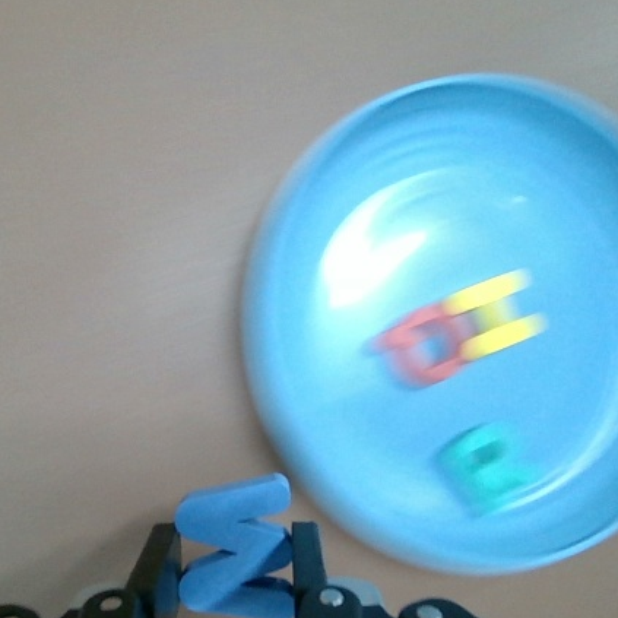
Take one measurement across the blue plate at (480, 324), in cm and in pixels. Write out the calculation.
Actual size: about 19.7 cm
Edges: (480, 76), (480, 573)
Size in pixels = 573 - 76 = 497 px
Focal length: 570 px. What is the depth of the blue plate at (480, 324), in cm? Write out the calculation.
Distance = focal length * actual size / size in pixels = 570 * 19.7 / 497 = 22.6 cm
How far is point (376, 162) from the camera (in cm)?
23.4
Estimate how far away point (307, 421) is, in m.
0.22
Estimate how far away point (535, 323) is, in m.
0.25
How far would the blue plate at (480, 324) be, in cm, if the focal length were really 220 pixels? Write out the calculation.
Distance = focal length * actual size / size in pixels = 220 * 19.7 / 497 = 8.7 cm
